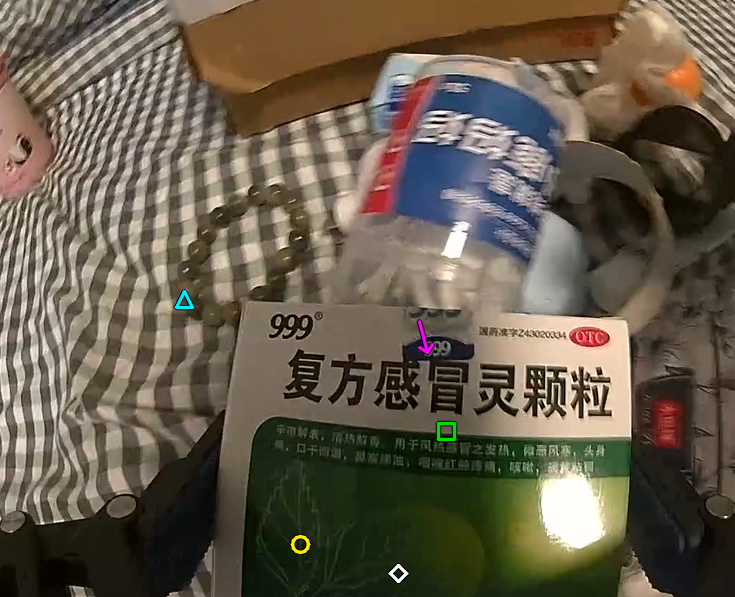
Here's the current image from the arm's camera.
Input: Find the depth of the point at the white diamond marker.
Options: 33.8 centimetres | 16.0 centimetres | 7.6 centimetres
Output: 7.6 centimetres
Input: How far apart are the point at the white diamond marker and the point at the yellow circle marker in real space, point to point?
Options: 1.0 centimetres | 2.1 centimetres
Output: 2.1 centimetres
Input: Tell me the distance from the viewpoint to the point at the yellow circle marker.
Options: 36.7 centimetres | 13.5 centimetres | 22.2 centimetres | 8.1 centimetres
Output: 8.1 centimetres
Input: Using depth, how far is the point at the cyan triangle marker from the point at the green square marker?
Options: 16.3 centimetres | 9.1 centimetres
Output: 16.3 centimetres
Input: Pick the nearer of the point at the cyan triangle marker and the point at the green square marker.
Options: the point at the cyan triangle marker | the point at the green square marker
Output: the point at the green square marker
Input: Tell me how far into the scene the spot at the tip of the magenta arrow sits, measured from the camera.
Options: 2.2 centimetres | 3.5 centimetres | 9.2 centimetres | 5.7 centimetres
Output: 9.2 centimetres
